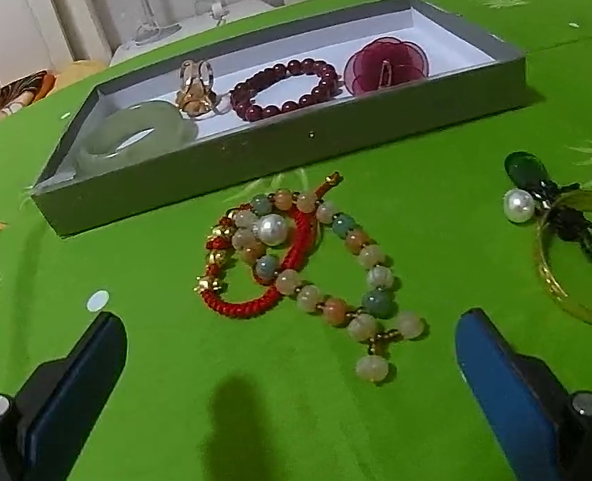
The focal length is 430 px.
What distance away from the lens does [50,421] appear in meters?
0.070

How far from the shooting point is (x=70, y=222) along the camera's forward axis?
22.2 centimetres

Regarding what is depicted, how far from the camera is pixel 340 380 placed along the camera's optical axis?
0.138 meters

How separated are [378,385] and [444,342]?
27 millimetres

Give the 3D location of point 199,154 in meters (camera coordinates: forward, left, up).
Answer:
(0.209, 0.048, 0.042)

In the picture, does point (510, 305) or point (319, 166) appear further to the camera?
point (319, 166)

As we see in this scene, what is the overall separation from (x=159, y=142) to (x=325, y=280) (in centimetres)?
14.6

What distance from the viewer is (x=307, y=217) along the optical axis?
0.191 m

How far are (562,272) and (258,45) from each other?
0.293 meters

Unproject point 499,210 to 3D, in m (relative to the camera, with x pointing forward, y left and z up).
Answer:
(0.174, -0.089, 0.011)

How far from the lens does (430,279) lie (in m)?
0.158

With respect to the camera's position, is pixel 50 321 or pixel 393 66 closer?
pixel 50 321

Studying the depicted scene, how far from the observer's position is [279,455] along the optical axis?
0.402 feet

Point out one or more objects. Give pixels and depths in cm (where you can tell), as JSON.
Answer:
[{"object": "pastel bead bracelet", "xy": [377, 278]}, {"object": "green pendant", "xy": [524, 168], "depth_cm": 17.9}, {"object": "green cartoon-print cloth", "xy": [293, 474], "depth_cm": 11.7}, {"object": "dark red bead bracelet", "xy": [286, 86]}, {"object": "red flower clip", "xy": [388, 65], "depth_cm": 22.7}, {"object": "grey tray", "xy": [293, 149], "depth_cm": 21.7}]

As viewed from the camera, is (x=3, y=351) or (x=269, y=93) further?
(x=269, y=93)

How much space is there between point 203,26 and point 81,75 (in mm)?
396

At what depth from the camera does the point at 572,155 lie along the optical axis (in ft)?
0.611

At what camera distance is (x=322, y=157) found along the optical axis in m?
0.224
